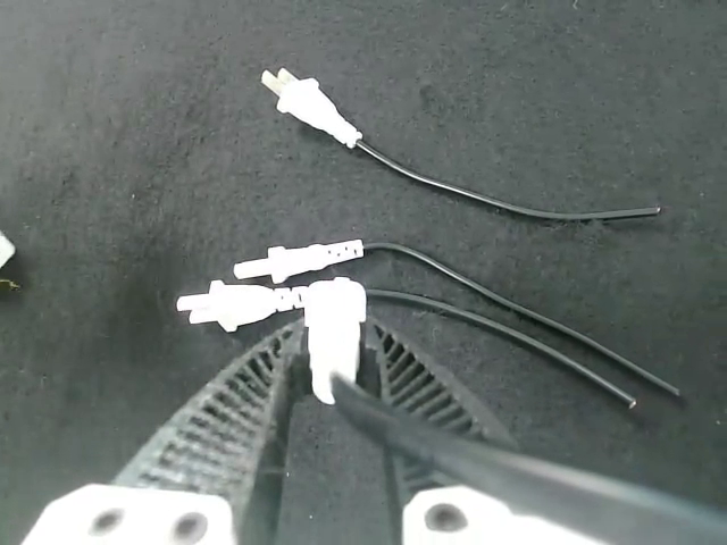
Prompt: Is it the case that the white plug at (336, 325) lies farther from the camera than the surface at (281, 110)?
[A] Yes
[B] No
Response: [B] No

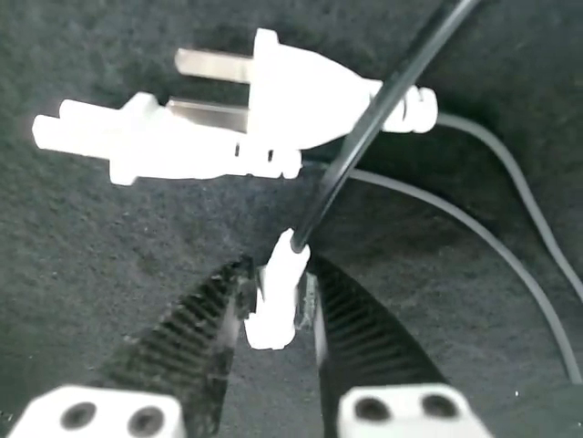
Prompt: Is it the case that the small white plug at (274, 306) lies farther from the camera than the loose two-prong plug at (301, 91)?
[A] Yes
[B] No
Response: [A] Yes

